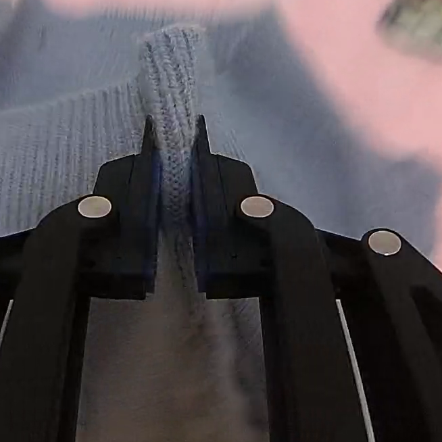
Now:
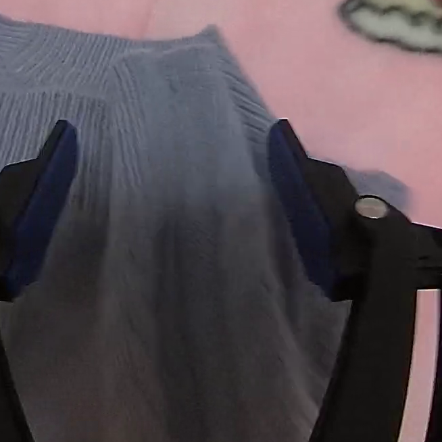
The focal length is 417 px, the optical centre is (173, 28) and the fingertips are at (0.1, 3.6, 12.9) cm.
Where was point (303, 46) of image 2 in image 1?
[350, 50]
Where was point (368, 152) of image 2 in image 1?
[405, 142]
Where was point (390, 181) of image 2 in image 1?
[424, 166]
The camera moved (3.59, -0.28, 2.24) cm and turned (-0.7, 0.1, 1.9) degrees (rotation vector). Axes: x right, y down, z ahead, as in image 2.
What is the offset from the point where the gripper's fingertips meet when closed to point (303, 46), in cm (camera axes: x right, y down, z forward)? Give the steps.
In image 1: (350, 50)
Lens distortion: too large to triangulate
Depth: about 20.1 cm
Right of the camera: about 6.5 cm
Down from the camera: about 0.9 cm
Offset = (right, down, depth) - fingertips = (6.5, 0.9, 20.1) - (0.1, 3.6, 12.9) = (6.4, -2.7, 7.2) cm
Would the fingertips close on that exact spot? no
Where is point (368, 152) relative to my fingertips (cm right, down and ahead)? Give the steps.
In image 1: (405, 142)
Lens distortion: too large to triangulate
Depth: about 16.6 cm
Right of the camera: about 8.8 cm
Down from the camera: about 5.5 cm
Offset = (right, down, depth) - fingertips = (8.8, 5.5, 16.6) - (0.1, 3.6, 12.9) = (8.7, 1.9, 3.7) cm
Would the fingertips close on that exact spot? no
